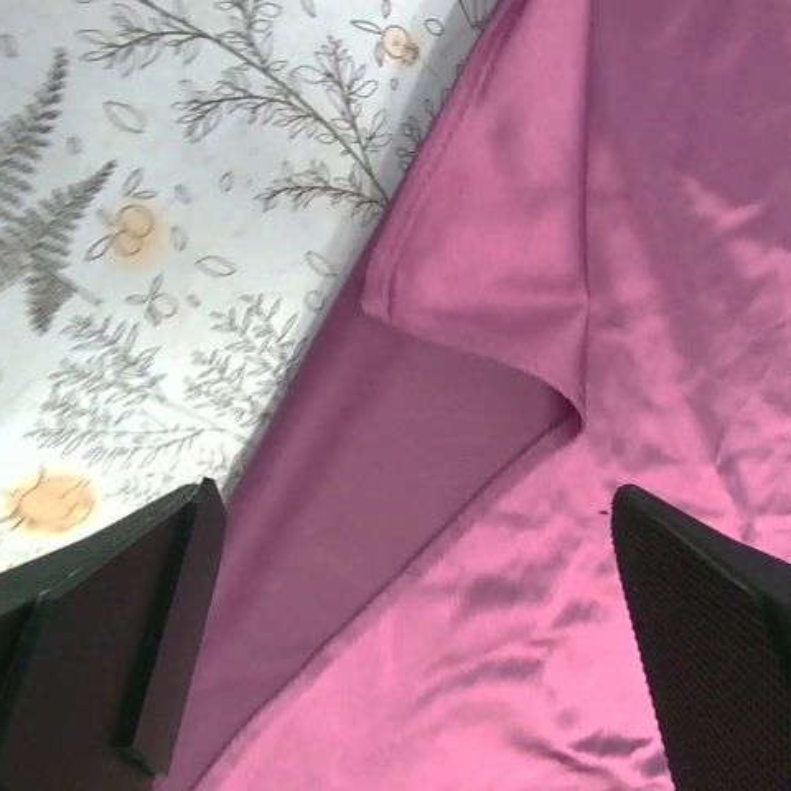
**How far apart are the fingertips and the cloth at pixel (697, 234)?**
~19.5 cm.

